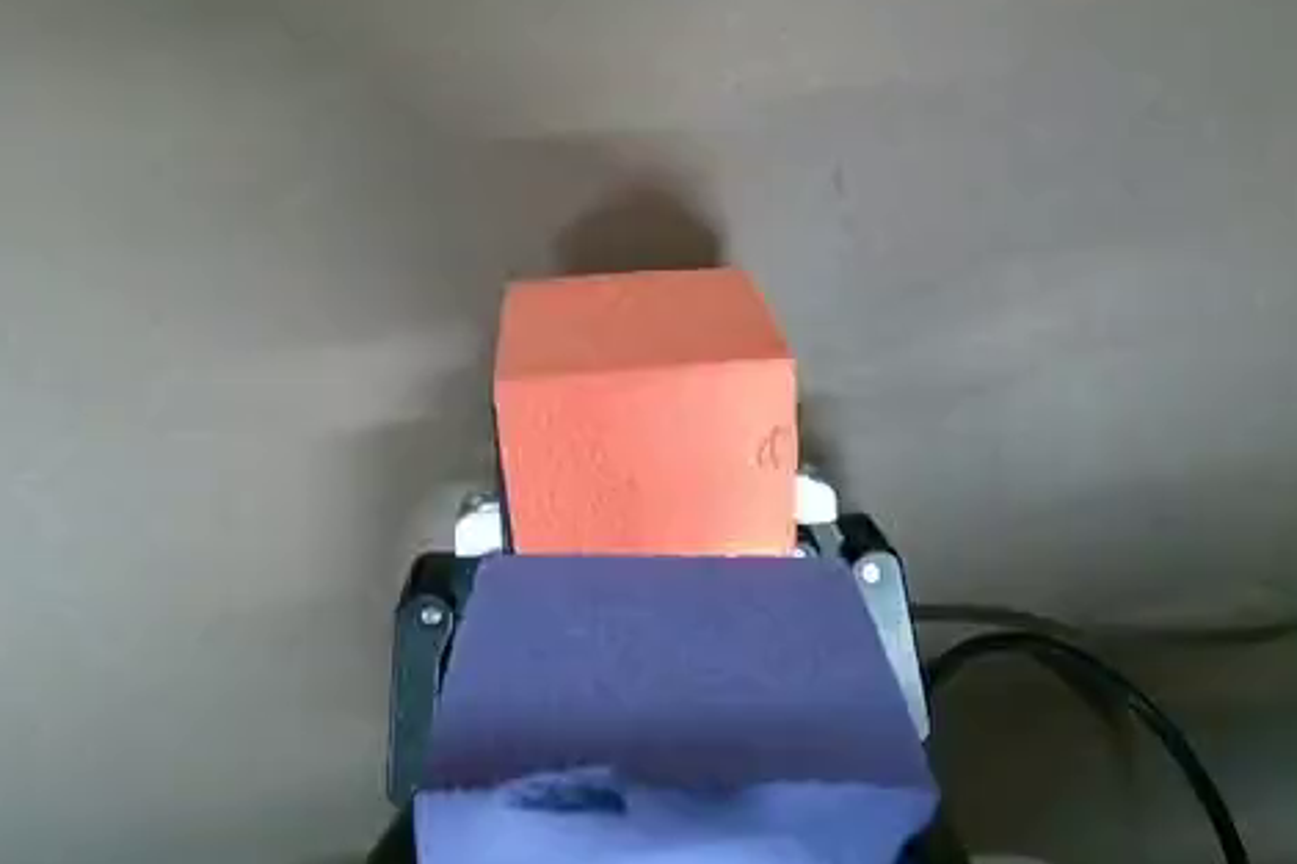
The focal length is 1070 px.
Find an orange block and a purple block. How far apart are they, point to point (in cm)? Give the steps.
Orange block: at (638, 420), depth ≈ 19.6 cm
Purple block: at (660, 788), depth ≈ 11.8 cm
Offset across the image ≈ 4.1 cm
Depth offset = 19.6 - 11.8 = 7.8 cm
Distance = √(offset across the image² + depth offset²) = √(4.1² + 7.8²) = 8.8 cm
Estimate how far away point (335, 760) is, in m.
0.326
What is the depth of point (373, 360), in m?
0.279
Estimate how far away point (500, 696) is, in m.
0.132
